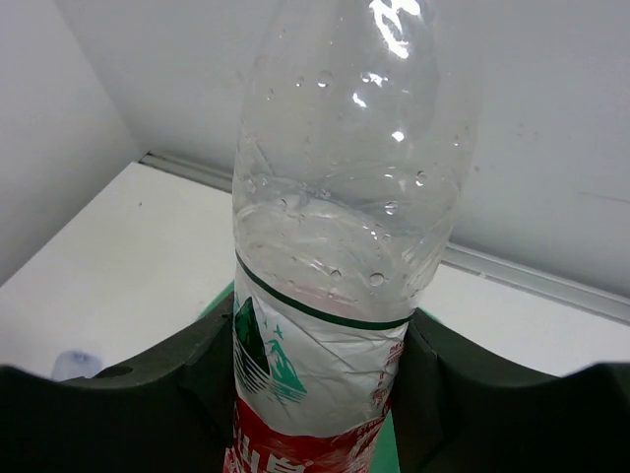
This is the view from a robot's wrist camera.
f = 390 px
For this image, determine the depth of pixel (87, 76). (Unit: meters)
roughly 0.783 meters
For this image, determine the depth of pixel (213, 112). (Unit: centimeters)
roughly 72.2 centimeters
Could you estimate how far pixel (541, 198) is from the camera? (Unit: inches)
roughly 21.0 inches
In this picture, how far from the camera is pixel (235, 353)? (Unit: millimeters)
roughly 108 millimeters
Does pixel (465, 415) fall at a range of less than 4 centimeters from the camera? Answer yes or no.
no
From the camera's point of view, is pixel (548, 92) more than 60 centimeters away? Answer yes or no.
no
